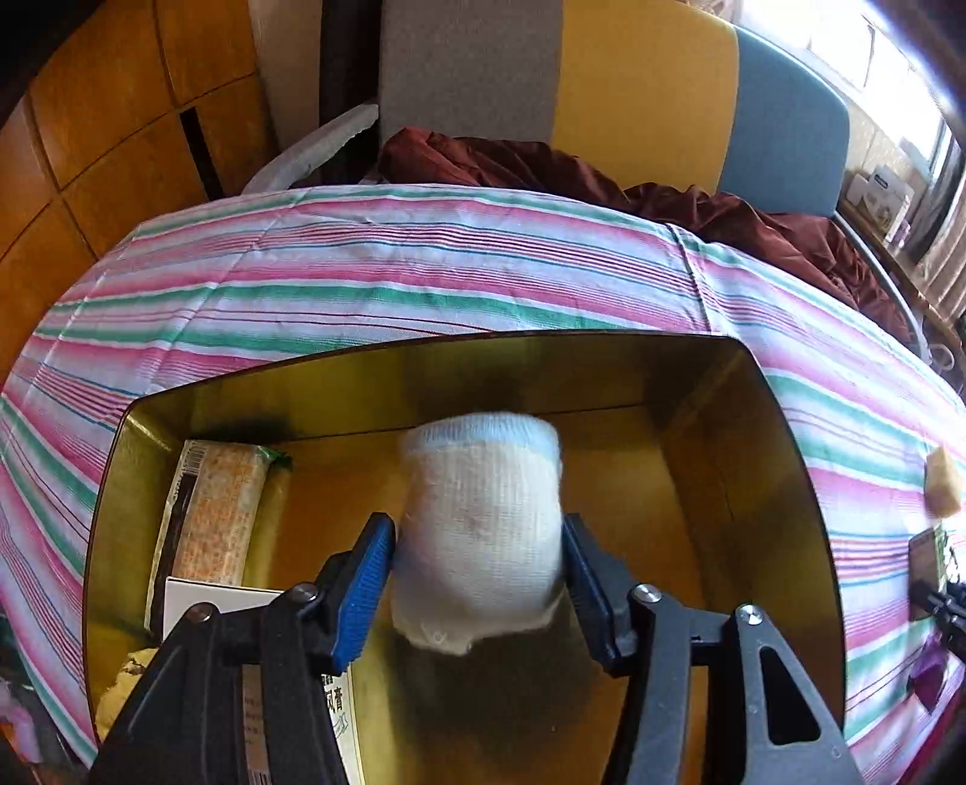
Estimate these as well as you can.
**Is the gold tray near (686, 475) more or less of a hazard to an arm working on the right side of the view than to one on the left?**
more

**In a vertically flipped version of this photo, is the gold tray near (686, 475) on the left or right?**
right

